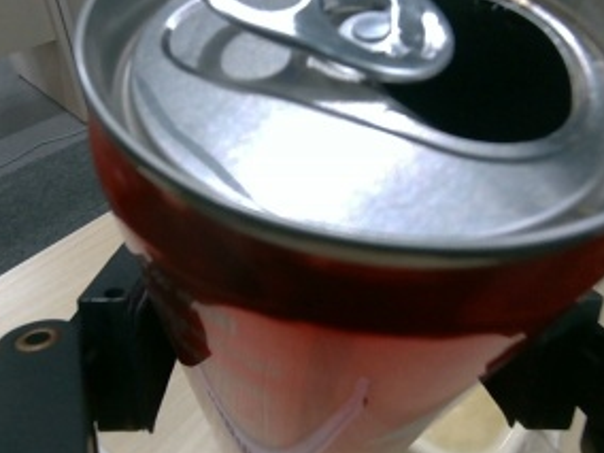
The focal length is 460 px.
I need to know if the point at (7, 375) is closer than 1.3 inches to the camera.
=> nope
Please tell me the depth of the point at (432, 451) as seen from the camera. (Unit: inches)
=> approx. 7.0 inches
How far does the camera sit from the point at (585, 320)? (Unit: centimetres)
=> approx. 7.6 centimetres
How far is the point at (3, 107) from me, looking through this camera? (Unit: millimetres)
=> approx. 1711 millimetres
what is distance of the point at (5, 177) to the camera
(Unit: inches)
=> approx. 56.5 inches
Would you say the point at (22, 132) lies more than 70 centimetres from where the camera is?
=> yep
